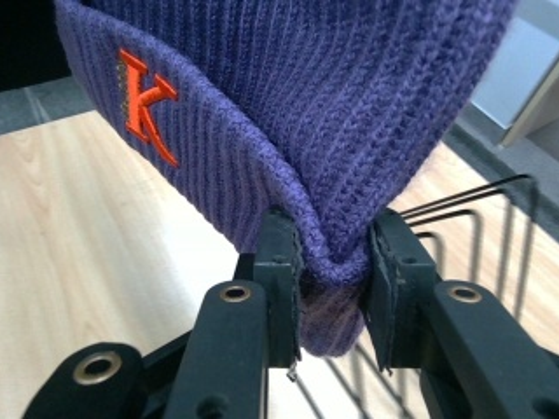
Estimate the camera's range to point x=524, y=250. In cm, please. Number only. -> 41.0
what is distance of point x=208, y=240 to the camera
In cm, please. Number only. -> 39.2
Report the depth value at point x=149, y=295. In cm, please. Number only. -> 35.4
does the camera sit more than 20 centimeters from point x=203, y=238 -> yes
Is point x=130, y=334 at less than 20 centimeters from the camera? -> no
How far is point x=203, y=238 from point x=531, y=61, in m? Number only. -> 1.309
